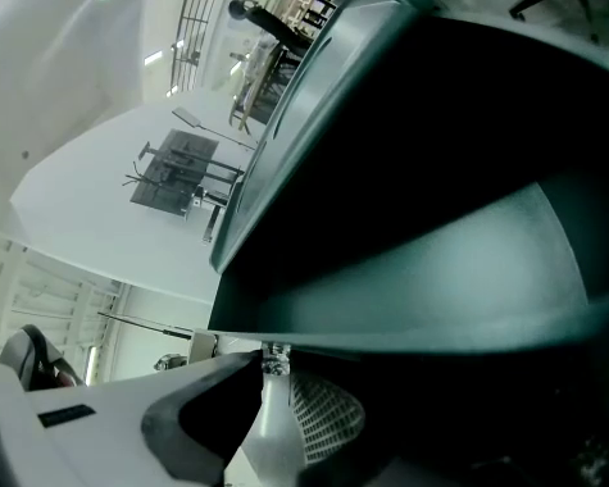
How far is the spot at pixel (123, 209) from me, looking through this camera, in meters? Roughly 1.528 meters from the viewpoint.
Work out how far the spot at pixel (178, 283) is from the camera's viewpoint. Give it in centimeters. Approximately 100.8 centimeters.
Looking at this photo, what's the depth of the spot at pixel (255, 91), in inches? 40.7 inches from the camera.
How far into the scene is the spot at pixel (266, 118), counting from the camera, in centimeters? Looks like 252.9 centimeters.
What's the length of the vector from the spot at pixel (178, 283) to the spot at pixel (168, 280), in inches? Roughly 2.7 inches.
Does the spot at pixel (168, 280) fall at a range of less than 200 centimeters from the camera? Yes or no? yes
